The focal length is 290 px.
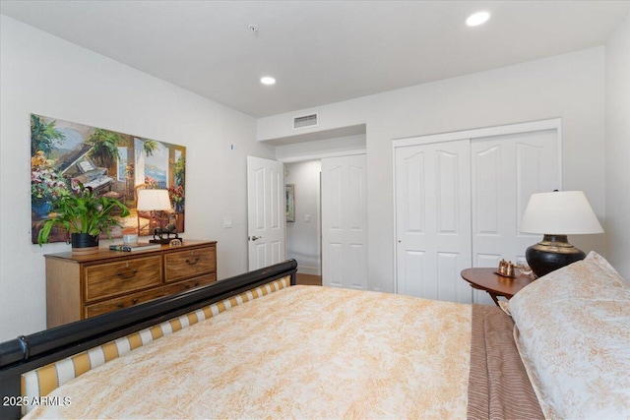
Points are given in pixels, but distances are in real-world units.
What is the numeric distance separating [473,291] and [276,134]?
123 inches

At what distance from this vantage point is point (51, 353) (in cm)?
92

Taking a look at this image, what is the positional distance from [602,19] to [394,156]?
6.14 feet

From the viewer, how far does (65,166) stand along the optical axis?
7.07 feet

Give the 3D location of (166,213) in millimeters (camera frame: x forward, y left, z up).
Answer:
(2912, 1510, -40)

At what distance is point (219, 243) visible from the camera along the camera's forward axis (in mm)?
3525

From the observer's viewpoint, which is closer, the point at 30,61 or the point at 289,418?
the point at 289,418

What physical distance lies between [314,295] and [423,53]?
2.24 metres

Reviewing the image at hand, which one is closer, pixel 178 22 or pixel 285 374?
pixel 285 374

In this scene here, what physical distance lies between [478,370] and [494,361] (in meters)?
0.10

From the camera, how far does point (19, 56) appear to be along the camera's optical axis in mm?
1981

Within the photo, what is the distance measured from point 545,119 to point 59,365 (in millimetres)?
3643

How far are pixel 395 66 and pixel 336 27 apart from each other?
0.87 metres

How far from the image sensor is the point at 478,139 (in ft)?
9.66

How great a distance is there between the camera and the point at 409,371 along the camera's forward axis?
36.0 inches

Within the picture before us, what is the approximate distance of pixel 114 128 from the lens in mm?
2512

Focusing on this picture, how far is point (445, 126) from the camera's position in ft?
9.96

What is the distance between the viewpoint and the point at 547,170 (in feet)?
8.73

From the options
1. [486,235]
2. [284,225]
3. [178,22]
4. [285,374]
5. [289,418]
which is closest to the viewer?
[289,418]

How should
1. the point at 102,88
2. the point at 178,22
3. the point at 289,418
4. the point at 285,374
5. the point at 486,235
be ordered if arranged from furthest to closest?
the point at 486,235 → the point at 102,88 → the point at 178,22 → the point at 285,374 → the point at 289,418

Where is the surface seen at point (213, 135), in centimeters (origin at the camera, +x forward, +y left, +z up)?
(350, 125, 92)

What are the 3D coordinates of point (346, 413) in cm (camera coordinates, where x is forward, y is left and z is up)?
(72, -8, -52)

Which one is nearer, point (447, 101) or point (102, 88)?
point (102, 88)
